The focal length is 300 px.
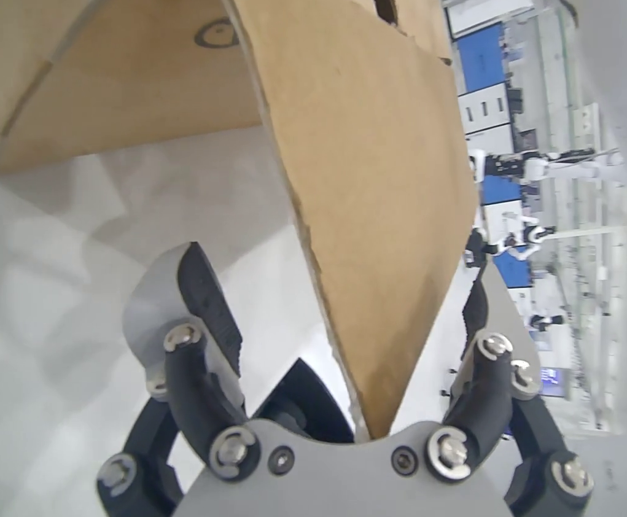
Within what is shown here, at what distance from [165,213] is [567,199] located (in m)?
7.142

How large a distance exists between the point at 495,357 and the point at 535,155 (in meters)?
2.374

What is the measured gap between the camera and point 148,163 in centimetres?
19.4

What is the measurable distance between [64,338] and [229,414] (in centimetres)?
13.4

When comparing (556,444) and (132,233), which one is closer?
(556,444)

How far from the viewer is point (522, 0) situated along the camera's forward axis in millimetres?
3983

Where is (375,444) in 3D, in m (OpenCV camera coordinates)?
(0.013, 0.039, 0.060)

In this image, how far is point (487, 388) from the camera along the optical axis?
0.069m

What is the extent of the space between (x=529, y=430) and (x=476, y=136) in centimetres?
313.8

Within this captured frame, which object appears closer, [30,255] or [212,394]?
[212,394]

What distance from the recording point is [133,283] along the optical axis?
183mm

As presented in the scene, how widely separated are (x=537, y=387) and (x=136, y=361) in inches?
7.82

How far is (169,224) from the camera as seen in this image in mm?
204

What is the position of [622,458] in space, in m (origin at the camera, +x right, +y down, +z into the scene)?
(0.378, 0.250, 0.295)

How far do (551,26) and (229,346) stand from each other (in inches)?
288.98

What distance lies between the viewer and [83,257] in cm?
16.4

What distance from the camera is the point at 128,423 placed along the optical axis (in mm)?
174

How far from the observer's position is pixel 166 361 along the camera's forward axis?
79 mm

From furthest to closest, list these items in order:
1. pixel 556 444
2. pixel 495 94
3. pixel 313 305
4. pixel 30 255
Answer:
pixel 495 94, pixel 313 305, pixel 30 255, pixel 556 444

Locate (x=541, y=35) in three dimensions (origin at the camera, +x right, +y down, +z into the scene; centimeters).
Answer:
(408.8, -405.7, 456.4)

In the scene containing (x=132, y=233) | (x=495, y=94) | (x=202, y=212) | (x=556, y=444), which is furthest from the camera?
(x=495, y=94)

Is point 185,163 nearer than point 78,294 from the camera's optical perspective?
No

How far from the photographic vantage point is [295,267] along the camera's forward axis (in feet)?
1.007
